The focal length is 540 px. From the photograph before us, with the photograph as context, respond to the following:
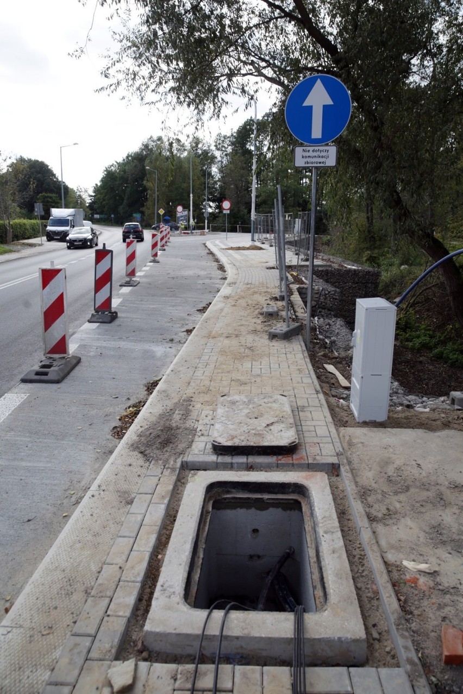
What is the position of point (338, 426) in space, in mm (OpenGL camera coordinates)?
(1001, -741, -5023)

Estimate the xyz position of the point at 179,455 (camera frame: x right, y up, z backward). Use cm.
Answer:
(-43, -89, -436)

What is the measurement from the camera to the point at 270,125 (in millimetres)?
10688

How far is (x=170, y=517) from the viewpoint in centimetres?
358

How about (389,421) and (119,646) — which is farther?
(389,421)

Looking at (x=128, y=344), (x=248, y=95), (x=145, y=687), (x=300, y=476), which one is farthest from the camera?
(x=248, y=95)

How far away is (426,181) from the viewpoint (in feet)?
28.6

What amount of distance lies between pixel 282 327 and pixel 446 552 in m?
5.98

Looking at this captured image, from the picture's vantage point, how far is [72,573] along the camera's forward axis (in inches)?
119

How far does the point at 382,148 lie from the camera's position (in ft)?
29.1

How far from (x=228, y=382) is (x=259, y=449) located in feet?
6.35

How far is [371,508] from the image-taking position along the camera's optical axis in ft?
11.9

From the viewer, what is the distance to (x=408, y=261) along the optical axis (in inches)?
754

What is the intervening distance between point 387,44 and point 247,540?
7966 mm

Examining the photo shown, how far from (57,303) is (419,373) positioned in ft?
22.4

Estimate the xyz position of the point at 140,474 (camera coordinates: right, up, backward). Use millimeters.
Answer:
(-704, -985, -4145)

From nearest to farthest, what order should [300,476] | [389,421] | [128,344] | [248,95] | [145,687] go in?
[145,687], [300,476], [389,421], [128,344], [248,95]

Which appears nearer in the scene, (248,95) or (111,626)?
(111,626)

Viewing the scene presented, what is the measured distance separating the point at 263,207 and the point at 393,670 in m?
72.0

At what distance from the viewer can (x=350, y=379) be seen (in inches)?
287

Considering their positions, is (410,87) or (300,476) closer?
(300,476)

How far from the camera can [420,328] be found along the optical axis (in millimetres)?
12914

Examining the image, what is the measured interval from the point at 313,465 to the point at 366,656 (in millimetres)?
1758
